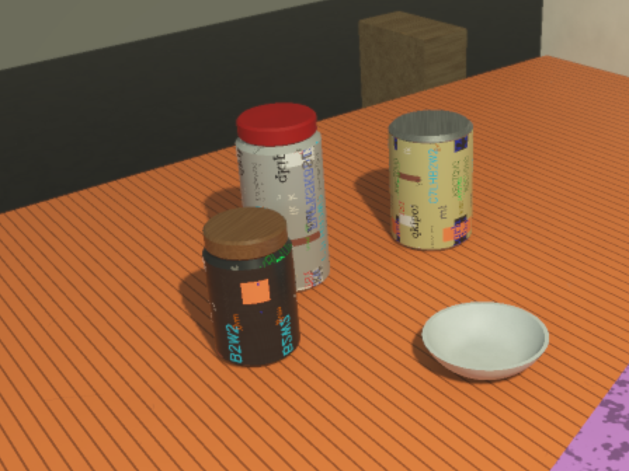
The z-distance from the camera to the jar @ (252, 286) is 0.646 m.
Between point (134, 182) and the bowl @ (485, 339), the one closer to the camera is the bowl @ (485, 339).
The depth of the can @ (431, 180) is 0.790 m.
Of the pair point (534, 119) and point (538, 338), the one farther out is point (534, 119).
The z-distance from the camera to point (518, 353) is 0.667 m.
